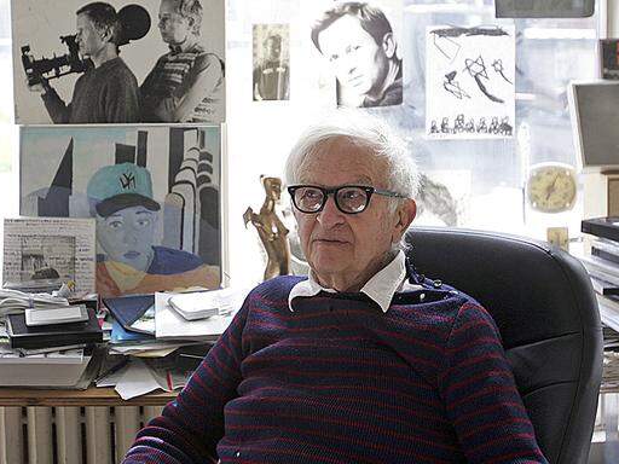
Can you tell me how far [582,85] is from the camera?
2.49 m

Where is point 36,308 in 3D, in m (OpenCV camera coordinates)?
(-0.57, 0.16, 2.19)

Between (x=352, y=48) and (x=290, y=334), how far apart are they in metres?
0.99

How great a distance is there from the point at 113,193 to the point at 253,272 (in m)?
0.42

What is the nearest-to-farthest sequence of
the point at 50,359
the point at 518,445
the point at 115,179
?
the point at 518,445 → the point at 50,359 → the point at 115,179

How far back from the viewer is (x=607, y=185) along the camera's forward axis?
2438 millimetres

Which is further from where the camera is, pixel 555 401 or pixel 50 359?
pixel 50 359

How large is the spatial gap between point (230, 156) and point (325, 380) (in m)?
1.04

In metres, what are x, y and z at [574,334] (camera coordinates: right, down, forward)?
(0.40, 0.15, 1.58)

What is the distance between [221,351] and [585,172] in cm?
110

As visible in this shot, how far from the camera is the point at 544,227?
265 centimetres

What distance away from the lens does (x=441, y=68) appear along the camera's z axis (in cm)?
258

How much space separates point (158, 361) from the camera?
2191 mm

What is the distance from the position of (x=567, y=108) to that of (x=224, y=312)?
3.41 ft

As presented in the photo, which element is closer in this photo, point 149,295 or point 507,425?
point 507,425

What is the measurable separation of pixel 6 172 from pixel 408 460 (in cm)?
143

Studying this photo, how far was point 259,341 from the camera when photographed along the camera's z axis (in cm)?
178

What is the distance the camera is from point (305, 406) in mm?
1654

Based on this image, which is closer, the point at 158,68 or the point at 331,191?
the point at 331,191

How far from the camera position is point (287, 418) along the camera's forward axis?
1663 mm

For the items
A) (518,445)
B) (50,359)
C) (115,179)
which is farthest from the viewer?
(115,179)

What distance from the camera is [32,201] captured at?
7.95 ft

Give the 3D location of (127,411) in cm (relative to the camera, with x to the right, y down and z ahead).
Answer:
(-41, 40, 232)
